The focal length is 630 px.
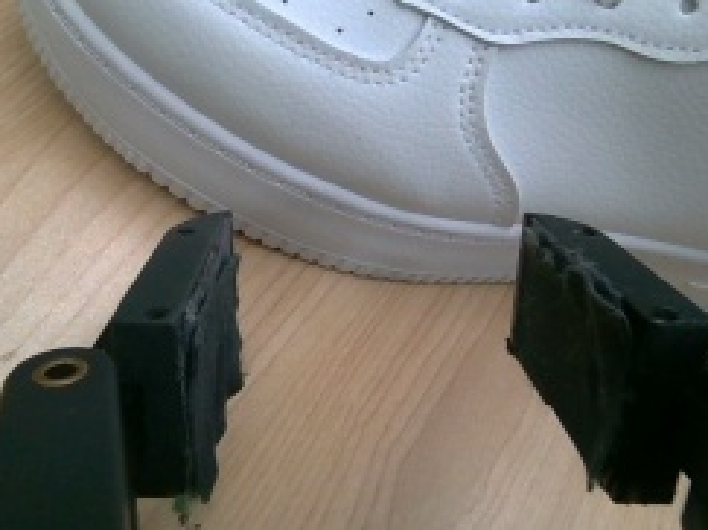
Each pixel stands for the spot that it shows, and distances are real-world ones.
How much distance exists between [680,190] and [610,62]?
0.041 m

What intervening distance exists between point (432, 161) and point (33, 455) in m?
0.105

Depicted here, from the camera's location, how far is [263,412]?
0.148m

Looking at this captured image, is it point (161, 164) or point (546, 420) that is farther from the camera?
point (546, 420)

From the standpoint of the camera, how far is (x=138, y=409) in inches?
2.96

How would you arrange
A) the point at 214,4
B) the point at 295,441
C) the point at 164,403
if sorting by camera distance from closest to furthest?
1. the point at 164,403
2. the point at 214,4
3. the point at 295,441

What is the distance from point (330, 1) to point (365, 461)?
10.5cm

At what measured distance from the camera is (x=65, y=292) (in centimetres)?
14.0

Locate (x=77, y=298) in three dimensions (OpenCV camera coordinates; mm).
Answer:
(-63, 8, 141)

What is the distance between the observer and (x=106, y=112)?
144 millimetres

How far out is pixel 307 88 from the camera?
0.429ft

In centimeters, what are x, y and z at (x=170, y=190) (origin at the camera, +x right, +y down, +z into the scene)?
(-4.7, -1.9, 16.0)

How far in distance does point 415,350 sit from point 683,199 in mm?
77

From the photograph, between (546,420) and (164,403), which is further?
(546,420)

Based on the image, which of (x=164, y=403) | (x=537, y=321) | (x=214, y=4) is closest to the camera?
(x=164, y=403)

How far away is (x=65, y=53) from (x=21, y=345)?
2.59 inches

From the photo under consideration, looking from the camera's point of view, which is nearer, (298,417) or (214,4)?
(214,4)

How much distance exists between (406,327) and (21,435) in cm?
12.4

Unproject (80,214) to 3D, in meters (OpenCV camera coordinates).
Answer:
(-0.066, -0.012, 0.148)

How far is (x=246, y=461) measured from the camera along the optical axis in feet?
0.467

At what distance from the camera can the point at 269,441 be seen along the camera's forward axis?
0.146m

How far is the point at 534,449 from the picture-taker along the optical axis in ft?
0.577

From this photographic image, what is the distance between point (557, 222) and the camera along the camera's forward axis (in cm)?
10.2
